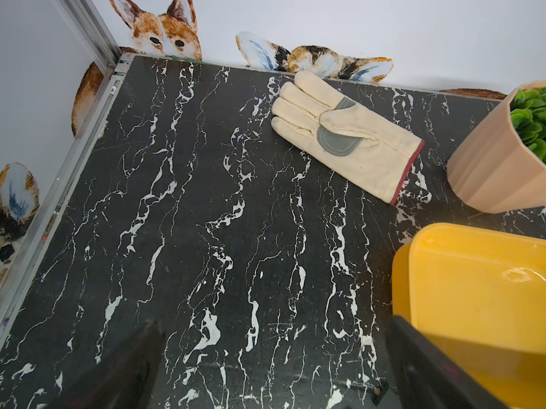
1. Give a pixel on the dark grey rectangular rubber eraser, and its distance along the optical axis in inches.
can't see any dark grey rectangular rubber eraser
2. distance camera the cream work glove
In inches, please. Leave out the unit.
14.6
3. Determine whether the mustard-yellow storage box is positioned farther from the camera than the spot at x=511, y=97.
yes
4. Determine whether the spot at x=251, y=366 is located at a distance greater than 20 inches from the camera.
no
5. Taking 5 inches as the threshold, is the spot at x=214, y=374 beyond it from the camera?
yes
